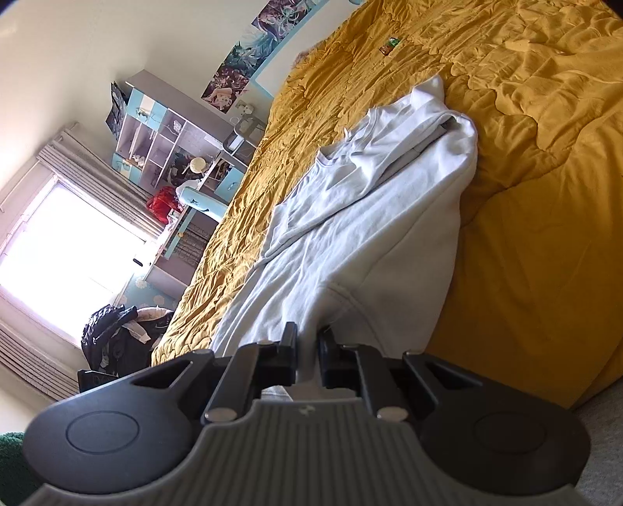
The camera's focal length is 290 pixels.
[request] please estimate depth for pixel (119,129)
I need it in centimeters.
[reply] around 240.6 cm
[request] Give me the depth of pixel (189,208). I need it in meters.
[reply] around 2.549 m
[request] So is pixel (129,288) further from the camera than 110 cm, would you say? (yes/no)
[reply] yes
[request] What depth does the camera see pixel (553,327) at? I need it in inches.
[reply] around 4.8 in
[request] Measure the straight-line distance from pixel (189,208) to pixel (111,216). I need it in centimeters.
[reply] around 106.7 cm
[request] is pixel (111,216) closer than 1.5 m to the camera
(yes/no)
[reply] no
